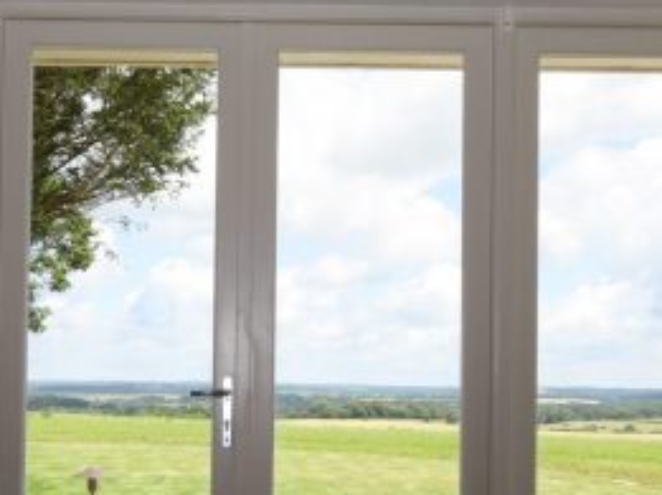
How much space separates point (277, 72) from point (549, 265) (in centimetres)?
107

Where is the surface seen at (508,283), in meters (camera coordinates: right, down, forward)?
(0.56, 0.12, 3.16)

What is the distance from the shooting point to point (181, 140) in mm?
3167

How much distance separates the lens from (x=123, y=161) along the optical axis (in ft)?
10.4

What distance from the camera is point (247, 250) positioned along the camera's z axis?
10.2ft

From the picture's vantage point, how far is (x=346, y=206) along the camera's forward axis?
10.4 feet

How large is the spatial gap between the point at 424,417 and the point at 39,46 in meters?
1.71

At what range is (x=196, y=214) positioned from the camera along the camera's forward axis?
3136 millimetres

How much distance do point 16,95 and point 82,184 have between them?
349mm

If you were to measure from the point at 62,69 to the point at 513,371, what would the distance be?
1745 millimetres

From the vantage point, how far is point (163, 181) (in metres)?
3.15

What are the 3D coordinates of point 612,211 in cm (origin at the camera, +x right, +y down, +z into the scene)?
(89, -10, 325)

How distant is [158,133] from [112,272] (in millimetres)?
475

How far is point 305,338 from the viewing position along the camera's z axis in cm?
313

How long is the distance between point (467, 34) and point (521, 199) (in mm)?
553

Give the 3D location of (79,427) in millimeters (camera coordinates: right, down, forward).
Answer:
(-808, 578, 3031)

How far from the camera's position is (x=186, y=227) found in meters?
3.13

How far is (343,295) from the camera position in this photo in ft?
10.4
